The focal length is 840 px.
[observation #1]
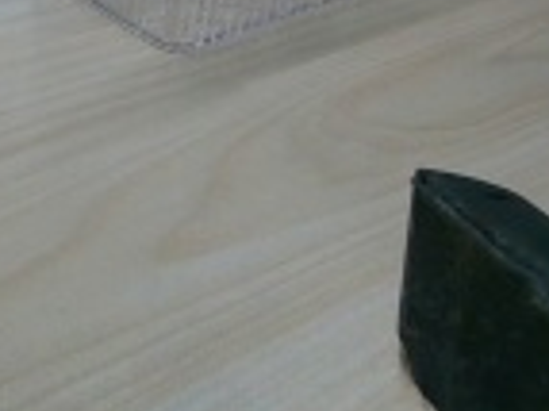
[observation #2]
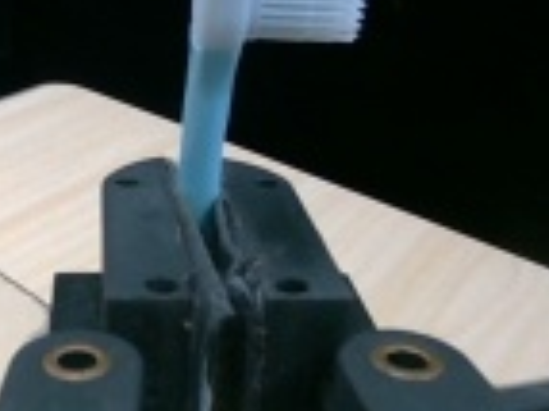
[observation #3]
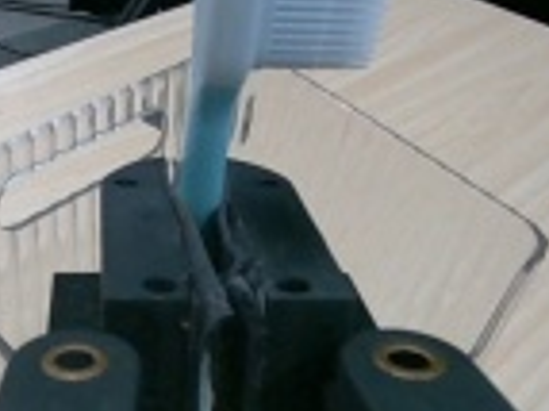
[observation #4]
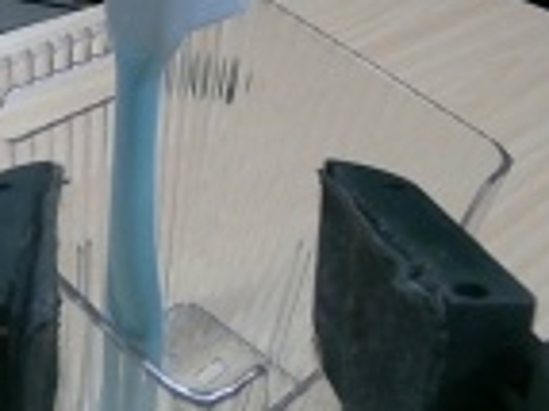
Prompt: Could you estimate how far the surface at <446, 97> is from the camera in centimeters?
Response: 43.4 centimetres.

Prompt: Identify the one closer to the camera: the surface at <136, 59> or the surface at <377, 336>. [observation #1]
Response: The surface at <377, 336>.

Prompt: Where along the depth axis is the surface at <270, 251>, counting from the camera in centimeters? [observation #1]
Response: 19.4 centimetres.

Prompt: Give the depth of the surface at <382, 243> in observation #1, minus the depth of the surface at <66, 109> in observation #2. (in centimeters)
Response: -37.9 centimetres.

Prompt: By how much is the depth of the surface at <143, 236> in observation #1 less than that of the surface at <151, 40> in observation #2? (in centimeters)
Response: 99.8 centimetres.

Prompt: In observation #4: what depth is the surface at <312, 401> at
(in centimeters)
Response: 16.9 centimetres.

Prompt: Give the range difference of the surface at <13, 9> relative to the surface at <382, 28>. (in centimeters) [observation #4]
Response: 109.6 centimetres.

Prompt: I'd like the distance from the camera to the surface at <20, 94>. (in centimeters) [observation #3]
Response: 38.5 centimetres.

